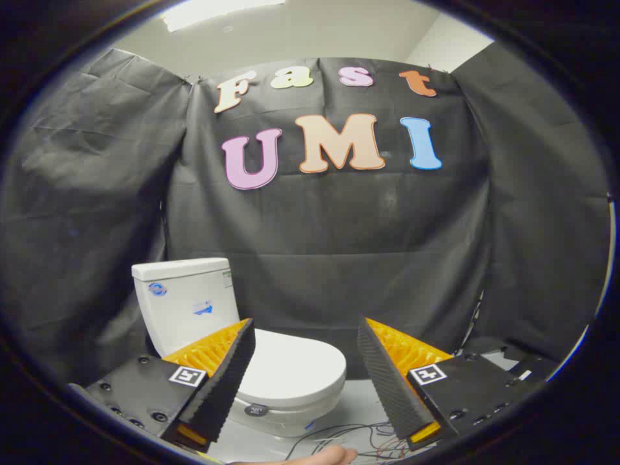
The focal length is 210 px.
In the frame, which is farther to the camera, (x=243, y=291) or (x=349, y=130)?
(x=243, y=291)

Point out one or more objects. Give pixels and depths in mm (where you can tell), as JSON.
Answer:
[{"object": "black cloth wall", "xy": [345, 226], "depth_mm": 823}, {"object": "white toilet", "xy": [194, 312], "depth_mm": 530}, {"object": "pale floor", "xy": [361, 407]}]

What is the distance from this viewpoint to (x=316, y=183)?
825mm

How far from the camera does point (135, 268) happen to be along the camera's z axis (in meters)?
0.432

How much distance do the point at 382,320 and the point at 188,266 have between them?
773 millimetres

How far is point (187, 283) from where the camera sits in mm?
537

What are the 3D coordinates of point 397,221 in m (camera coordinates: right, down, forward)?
(0.349, -0.054, 0.796)

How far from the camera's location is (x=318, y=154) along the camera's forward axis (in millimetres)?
800

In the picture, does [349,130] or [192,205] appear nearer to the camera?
[349,130]

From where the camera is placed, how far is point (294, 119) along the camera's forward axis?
810 millimetres

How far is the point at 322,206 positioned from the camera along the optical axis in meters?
0.830

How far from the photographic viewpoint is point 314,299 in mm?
826

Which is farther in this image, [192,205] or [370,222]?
[192,205]

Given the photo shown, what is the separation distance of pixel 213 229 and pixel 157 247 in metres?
0.300

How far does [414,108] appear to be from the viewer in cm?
75.4

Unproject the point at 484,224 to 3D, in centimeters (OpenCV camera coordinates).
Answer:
(82.0, -5.5, 74.6)

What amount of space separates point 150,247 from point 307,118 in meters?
0.962

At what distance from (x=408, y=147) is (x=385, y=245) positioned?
491 mm
